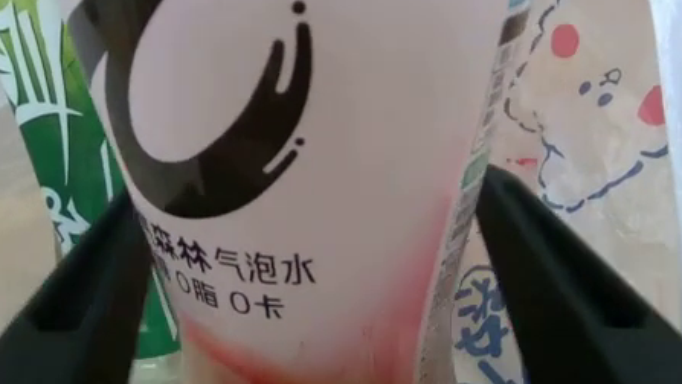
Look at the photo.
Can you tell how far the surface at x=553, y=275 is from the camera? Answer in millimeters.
Approx. 91 mm.

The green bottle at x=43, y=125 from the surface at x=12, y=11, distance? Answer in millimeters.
Approx. 28 mm.

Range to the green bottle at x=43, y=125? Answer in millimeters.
Approx. 119 mm.

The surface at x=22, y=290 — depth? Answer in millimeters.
Approx. 163 mm.

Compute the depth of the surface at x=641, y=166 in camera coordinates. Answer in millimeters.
Approx. 136 mm.

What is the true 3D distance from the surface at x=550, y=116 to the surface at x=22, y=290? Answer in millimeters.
Approx. 192 mm.

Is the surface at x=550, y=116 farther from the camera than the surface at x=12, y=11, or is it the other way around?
The surface at x=550, y=116.

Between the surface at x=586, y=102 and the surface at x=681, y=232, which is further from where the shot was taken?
The surface at x=586, y=102.

